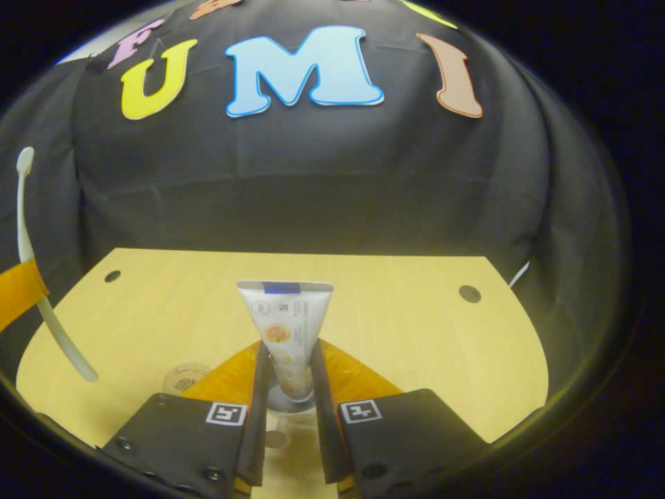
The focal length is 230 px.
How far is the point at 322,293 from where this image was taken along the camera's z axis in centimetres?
10.9

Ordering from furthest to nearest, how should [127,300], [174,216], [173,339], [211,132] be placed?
[174,216] → [211,132] → [127,300] → [173,339]

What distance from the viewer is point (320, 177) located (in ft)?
1.524

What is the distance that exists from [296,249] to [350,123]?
36.8 cm

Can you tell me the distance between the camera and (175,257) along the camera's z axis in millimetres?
492

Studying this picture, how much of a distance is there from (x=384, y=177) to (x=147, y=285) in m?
0.611

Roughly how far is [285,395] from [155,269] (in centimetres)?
52.7

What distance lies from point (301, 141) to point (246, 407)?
49.2cm

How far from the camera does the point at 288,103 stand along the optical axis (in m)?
0.378

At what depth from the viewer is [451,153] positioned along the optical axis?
421mm

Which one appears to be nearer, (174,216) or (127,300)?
(127,300)

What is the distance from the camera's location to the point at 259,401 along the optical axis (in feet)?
0.231

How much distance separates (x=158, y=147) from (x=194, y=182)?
7.04 inches

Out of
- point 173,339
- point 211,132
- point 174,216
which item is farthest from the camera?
point 174,216

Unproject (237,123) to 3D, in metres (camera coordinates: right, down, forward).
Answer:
(-0.196, -0.332, 0.395)

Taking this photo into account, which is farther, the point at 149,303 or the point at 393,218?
the point at 393,218

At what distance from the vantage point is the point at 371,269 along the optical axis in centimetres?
47.1

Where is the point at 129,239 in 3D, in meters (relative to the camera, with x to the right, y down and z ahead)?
(-0.696, -0.048, 0.535)

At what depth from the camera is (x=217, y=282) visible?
414mm

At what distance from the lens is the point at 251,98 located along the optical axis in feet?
1.199

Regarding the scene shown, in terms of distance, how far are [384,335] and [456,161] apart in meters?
0.455

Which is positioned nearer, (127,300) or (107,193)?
(127,300)

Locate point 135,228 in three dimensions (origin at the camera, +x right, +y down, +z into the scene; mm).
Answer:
(-638, -88, 516)
